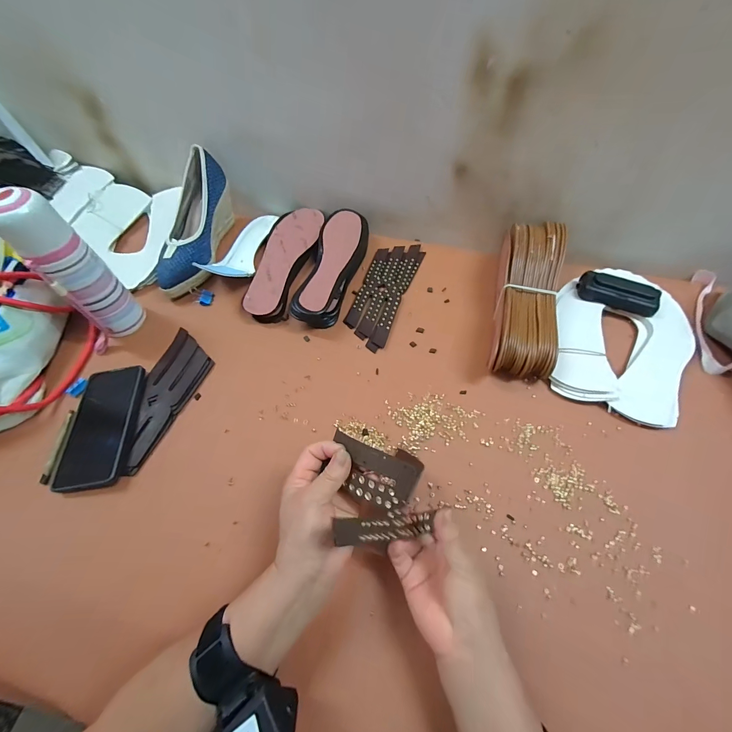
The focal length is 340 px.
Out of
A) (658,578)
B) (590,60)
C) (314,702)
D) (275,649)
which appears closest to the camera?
(275,649)

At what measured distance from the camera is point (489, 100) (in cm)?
42.5

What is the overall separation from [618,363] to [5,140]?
3.424 ft

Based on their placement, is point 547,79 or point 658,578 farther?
point 547,79

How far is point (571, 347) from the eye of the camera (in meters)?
0.472

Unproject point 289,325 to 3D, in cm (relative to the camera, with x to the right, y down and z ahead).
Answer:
(-11.9, -6.3, 52.4)

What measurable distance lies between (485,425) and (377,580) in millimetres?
220

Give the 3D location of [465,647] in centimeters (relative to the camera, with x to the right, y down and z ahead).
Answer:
(7.8, 22.1, 26.5)

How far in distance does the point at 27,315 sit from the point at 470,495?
0.613m

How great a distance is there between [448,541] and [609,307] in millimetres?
437

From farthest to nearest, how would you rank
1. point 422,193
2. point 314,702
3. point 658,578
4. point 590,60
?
point 422,193
point 590,60
point 658,578
point 314,702

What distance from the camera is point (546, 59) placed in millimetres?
387

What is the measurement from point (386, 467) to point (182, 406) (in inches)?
12.13

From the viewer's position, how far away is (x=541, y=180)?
49.5 centimetres

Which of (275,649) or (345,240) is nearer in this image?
(275,649)

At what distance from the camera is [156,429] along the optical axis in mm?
435

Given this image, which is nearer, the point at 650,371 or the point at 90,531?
the point at 90,531

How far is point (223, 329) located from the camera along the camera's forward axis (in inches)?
20.42

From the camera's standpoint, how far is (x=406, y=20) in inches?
18.74

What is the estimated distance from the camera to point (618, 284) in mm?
496

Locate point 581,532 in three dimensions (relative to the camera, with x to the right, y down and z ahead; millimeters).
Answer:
(237, 183, 371)

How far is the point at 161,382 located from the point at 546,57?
62.3 centimetres

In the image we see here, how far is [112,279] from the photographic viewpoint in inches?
18.30
